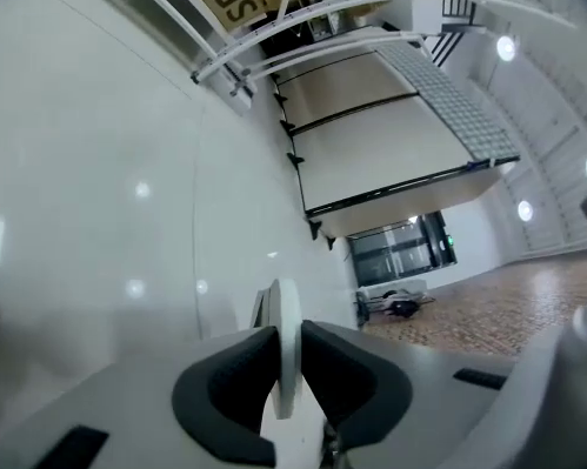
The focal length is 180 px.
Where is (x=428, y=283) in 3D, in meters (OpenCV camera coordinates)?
(4.014, 1.447, 4.462)

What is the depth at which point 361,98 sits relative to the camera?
138.7 cm

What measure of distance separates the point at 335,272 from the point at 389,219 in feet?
2.783

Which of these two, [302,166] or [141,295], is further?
[302,166]

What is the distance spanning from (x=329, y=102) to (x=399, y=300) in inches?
123.24

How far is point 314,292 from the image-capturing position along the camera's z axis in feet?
3.561

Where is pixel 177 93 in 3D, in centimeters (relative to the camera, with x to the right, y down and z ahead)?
(-33.3, -41.3, 37.6)

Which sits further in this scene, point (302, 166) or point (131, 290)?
point (302, 166)

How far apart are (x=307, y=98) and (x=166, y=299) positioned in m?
2.113

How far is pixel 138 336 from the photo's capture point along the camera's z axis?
0.627 ft

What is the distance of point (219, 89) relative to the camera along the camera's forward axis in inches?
22.30

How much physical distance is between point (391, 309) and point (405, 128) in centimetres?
280.8

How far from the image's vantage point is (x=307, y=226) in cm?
134.8

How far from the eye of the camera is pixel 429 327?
197.8cm

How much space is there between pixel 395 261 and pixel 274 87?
211.28 inches

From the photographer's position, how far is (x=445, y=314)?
7.216 feet

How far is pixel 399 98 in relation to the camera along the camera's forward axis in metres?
1.254

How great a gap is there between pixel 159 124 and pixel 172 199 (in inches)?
7.71

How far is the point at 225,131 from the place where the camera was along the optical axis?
59.0 centimetres

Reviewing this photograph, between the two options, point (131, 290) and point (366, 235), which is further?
point (366, 235)

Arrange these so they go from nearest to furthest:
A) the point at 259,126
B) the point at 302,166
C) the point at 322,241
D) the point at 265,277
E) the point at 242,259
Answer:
the point at 242,259, the point at 265,277, the point at 259,126, the point at 302,166, the point at 322,241

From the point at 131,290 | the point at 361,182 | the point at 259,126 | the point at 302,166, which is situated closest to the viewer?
the point at 131,290

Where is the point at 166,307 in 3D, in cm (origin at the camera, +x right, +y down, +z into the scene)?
(-22.0, 12.7, 25.4)
